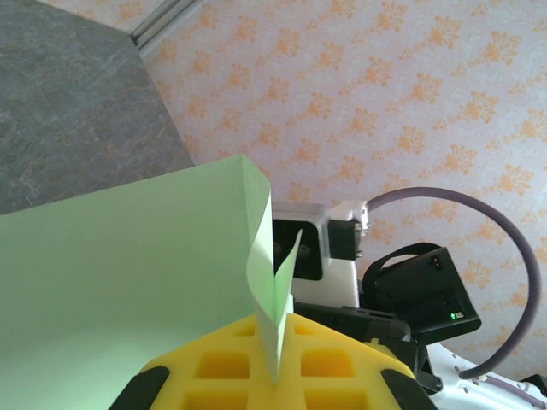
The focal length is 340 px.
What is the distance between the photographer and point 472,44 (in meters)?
0.567

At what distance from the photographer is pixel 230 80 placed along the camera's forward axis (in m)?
0.737

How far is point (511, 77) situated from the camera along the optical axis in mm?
557

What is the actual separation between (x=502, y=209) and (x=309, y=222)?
570 mm

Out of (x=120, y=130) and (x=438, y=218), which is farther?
(x=438, y=218)

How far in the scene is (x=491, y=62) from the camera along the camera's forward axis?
563 mm

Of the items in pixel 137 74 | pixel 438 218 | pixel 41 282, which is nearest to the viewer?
pixel 41 282

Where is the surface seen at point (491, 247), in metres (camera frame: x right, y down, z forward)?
(0.411, 0.077, 0.615)

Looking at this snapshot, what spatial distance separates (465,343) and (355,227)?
2.094 feet

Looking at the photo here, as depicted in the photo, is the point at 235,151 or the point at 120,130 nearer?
the point at 120,130

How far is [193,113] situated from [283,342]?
0.775 m

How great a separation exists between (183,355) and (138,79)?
28.50 inches

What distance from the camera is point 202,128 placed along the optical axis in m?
0.785

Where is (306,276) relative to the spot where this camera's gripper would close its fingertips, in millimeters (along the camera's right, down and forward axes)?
(22, 9, 115)

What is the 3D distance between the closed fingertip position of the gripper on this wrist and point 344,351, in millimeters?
28

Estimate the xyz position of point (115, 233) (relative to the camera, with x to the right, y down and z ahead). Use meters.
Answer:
(-0.068, 0.012, 0.149)

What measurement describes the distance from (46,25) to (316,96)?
18.89 inches

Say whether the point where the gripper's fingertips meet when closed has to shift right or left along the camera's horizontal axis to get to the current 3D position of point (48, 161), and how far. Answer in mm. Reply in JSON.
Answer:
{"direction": "left", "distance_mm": 292}

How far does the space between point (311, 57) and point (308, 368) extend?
0.684 meters

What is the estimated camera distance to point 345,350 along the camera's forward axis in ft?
0.229

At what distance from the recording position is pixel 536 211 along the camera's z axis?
58.1 cm

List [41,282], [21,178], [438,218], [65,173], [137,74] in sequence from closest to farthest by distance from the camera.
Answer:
[41,282], [21,178], [65,173], [438,218], [137,74]

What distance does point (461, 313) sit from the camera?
0.234 m

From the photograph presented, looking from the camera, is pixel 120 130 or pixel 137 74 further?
pixel 137 74

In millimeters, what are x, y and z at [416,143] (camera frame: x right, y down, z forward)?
(276, -118, 628)

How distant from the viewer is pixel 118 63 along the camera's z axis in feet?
2.128

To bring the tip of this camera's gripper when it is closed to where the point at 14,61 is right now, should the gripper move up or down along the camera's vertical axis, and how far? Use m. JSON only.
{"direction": "up", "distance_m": 0.232}
